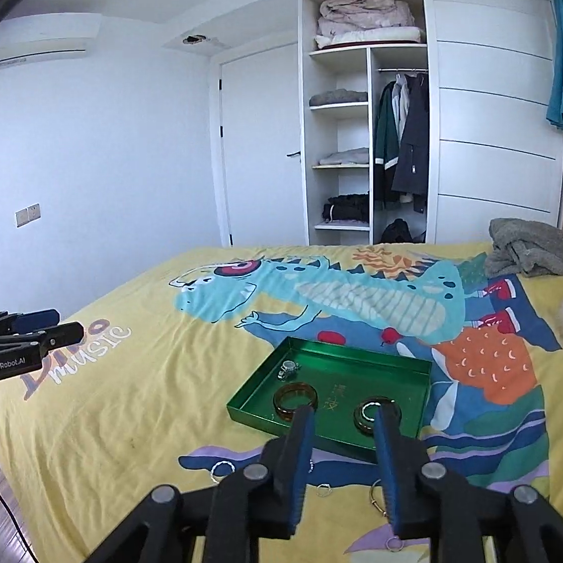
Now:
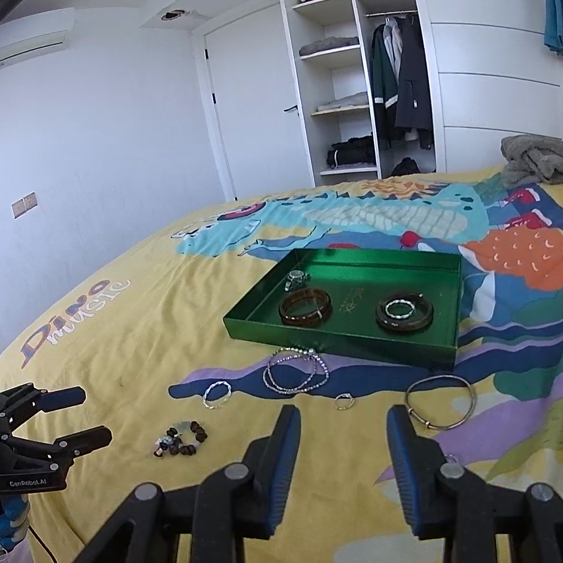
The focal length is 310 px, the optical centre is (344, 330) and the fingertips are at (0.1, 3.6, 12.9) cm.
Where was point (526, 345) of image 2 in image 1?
[471, 455]
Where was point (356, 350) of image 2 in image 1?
[335, 447]
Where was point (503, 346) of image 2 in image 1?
[453, 455]
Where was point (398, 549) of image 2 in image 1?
out of view
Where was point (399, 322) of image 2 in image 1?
[372, 425]
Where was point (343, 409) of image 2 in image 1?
[323, 496]
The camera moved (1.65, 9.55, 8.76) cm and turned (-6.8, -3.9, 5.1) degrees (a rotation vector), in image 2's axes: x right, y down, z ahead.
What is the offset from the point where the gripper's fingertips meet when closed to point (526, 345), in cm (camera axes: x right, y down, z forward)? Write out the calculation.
Match in image 1: (471, 455)
Lens distortion: too large to triangulate
Estimated depth ≈ 30.1 cm
Right of the camera ≈ 20.3 cm
Down from the camera ≈ 1.7 cm
From the fingertips = (right, down, depth) − fingertips = (20.3, 1.7, 30.1) − (0.1, 3.6, 12.9) = (20.2, -1.9, 17.2) cm
Would closing now pinch that exact spot? no
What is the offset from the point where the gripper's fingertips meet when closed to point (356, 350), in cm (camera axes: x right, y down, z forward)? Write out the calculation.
Match in image 1: (335, 447)
Lens distortion: too large to triangulate
Estimated depth ≈ 34.7 cm
Right of the camera = (x − centre x) × depth / focal length = (356 − 344) × 34.7 / 310 = 1.3 cm
Down from the camera = (y − centre y) × depth / focal length = (350 − 330) × 34.7 / 310 = 2.2 cm
From the fingertips = (right, down, depth) − fingertips = (1.3, 2.2, 34.7) − (0.1, 3.6, 12.9) = (1.2, -1.4, 21.8) cm
Would closing now pinch that exact spot? no
